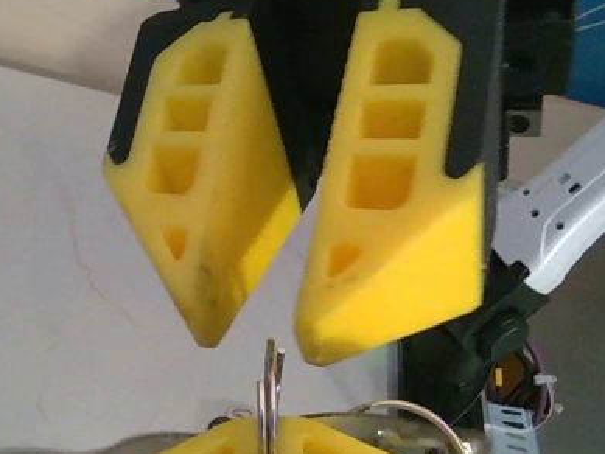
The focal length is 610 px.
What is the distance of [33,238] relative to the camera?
0.546 m

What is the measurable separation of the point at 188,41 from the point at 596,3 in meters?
0.615

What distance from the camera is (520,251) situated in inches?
17.05

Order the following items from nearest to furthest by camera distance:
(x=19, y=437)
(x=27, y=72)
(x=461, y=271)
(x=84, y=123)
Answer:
(x=461, y=271) < (x=19, y=437) < (x=84, y=123) < (x=27, y=72)

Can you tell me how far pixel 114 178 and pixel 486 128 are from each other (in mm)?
67

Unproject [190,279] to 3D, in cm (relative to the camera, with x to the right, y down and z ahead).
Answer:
(-1.9, 0.9, 10.3)

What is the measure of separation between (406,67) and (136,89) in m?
0.054

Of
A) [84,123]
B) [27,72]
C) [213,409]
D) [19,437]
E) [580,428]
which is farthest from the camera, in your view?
[27,72]

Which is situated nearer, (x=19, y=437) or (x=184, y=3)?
(x=184, y=3)

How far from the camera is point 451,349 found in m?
0.484

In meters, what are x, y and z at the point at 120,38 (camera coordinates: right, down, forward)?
(-0.218, -0.226, 0.716)

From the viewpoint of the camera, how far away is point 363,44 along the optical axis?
11.1 centimetres

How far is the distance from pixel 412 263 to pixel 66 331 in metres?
0.450

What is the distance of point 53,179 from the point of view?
0.606m

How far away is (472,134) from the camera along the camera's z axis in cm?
9.8

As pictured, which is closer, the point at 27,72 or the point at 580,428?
the point at 580,428

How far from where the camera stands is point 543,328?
61.9 cm

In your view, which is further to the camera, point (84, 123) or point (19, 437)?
point (84, 123)

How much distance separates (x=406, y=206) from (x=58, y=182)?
0.574 metres

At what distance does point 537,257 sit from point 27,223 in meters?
0.438

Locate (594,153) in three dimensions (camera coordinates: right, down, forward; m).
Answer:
(0.198, -0.050, 0.428)

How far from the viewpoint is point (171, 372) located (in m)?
0.483

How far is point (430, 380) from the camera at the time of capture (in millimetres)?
514
